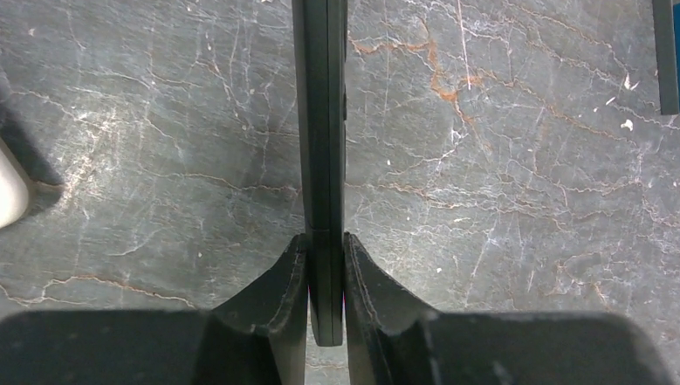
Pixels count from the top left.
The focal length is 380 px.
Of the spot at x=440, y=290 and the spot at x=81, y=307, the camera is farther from the spot at x=440, y=290.
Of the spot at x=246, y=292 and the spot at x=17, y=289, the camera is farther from the spot at x=17, y=289.
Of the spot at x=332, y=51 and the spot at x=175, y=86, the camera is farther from the spot at x=175, y=86.
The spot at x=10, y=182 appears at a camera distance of 4 in.
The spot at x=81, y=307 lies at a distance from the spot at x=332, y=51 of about 5 in.
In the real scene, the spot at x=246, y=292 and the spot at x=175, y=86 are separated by 4 in, point to point.
